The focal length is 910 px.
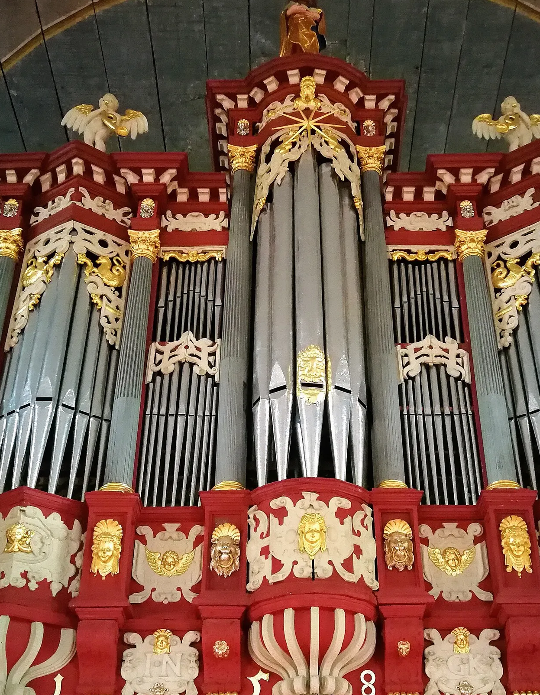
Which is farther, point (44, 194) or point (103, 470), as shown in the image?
point (44, 194)

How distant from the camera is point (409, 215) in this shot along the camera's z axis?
6.20 metres

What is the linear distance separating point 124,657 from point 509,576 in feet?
6.14

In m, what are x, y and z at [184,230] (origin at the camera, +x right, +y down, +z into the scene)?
(-0.56, -0.77, 6.18)

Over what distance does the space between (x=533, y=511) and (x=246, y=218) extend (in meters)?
2.66

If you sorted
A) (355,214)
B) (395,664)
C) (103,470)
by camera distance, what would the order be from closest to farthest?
(395,664), (103,470), (355,214)

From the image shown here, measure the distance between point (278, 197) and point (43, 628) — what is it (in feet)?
9.97

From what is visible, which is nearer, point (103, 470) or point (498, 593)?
point (498, 593)

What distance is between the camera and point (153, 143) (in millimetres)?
9314

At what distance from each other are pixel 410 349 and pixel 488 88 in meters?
4.49

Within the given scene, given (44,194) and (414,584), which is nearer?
(414,584)

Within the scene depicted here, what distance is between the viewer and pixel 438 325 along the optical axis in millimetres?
5614

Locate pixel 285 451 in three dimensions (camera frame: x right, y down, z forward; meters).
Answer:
(0.08, 0.53, 4.65)

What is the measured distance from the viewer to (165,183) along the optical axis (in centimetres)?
614

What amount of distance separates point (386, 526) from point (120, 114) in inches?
183

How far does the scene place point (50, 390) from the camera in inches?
202

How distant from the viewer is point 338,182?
6082mm

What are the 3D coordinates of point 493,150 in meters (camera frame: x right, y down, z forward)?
(2.24, -1.96, 9.19)

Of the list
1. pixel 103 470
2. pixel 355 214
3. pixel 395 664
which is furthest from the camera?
pixel 355 214

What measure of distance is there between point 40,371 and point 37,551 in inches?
46.3

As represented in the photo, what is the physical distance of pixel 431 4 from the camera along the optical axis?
856 centimetres

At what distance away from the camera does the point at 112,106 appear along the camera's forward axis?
670cm

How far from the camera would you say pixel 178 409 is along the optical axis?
5.23m
